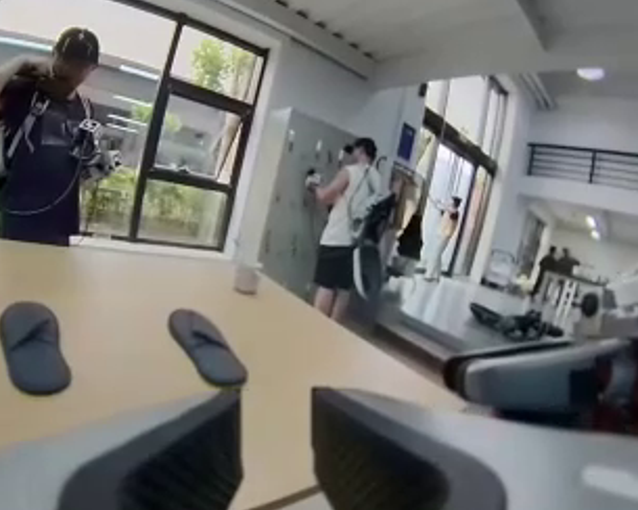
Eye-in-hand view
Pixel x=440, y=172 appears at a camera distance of 4.79 m.
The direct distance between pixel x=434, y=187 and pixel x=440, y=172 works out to 0.27 m.
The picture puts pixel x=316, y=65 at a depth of 2.79 m.
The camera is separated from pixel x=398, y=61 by 2.91 m.
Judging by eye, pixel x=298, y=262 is 2.77 m from the camera.
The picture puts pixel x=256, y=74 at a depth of 2.69 m.
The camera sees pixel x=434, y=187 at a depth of 4.78 m.
